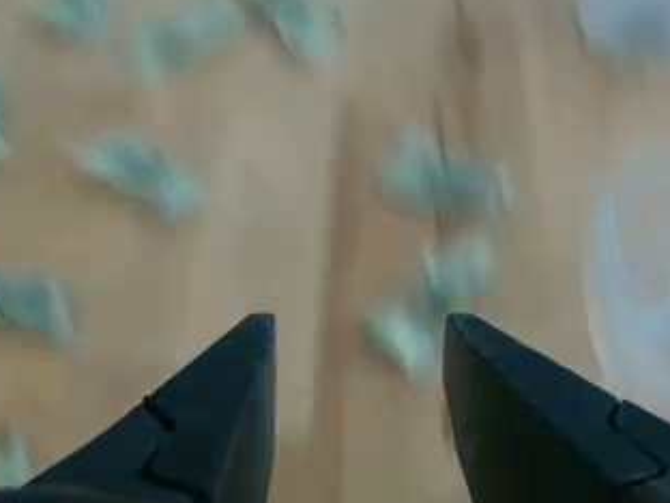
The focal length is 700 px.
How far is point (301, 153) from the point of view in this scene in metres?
0.298

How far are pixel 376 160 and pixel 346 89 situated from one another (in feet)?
0.146

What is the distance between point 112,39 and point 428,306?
7.85 inches

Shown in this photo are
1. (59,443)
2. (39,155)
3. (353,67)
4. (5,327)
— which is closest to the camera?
(59,443)

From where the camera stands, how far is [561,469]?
0.242ft

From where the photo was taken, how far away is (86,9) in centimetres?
34.0

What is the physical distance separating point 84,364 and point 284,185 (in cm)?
10.5

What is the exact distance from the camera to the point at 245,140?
0.301m

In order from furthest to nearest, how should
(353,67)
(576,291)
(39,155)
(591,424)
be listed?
(353,67)
(39,155)
(576,291)
(591,424)

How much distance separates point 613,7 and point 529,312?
7.62 inches

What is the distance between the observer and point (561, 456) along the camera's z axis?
7.3 cm

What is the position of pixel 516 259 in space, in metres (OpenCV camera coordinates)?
(0.070, 0.003, 0.275)

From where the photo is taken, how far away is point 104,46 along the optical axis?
0.328 meters

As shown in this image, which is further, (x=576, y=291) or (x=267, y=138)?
(x=267, y=138)

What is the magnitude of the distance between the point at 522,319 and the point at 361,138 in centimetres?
10.3

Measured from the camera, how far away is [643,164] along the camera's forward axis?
1.002 ft

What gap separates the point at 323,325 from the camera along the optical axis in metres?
0.254

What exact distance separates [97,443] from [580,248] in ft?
0.801

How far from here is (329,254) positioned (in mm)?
270

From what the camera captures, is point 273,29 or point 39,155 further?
point 273,29

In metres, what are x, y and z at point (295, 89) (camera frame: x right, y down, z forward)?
(-0.018, -0.075, 0.320)

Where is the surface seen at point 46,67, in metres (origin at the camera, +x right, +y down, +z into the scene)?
(-0.134, -0.085, 0.318)

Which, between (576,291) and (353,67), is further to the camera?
(353,67)
